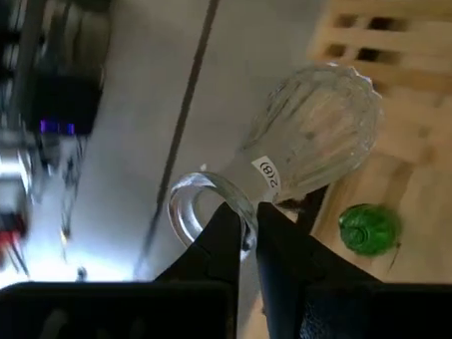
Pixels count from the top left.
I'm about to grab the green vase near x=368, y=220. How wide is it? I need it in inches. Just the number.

2.8

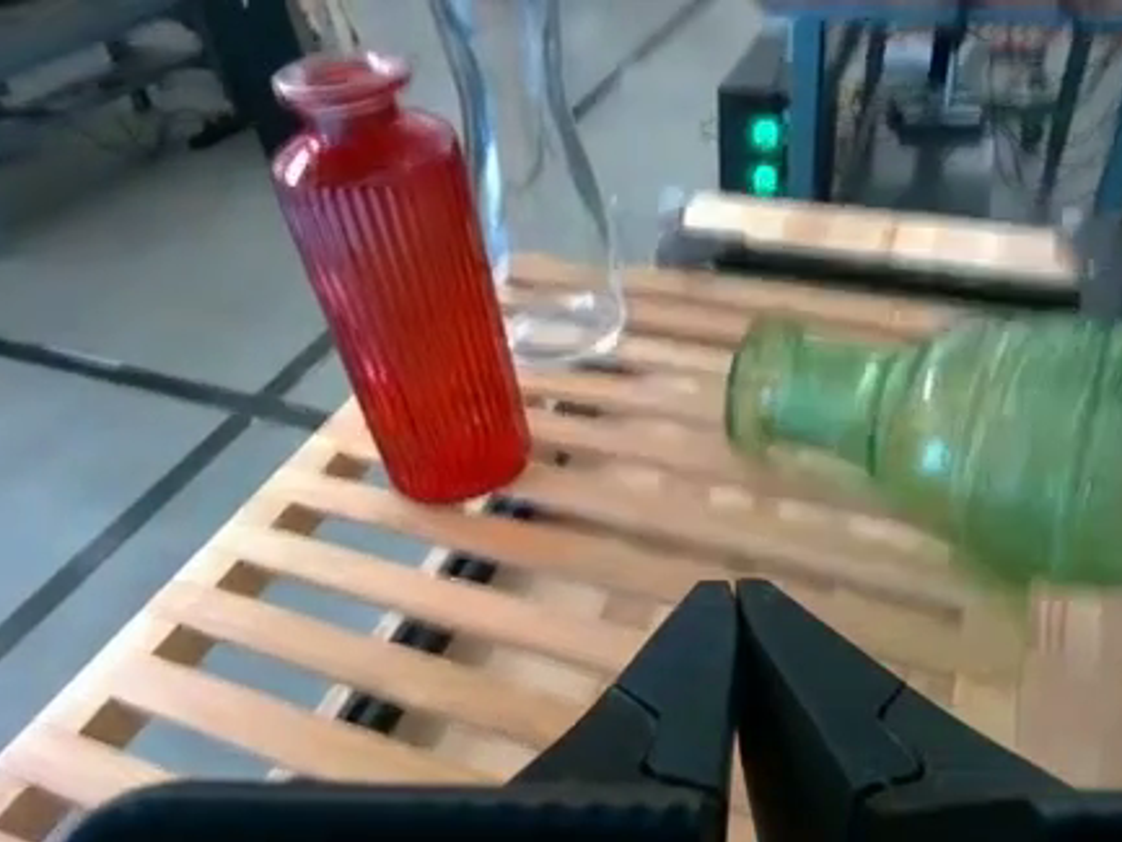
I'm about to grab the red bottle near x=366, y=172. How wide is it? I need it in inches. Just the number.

1.9

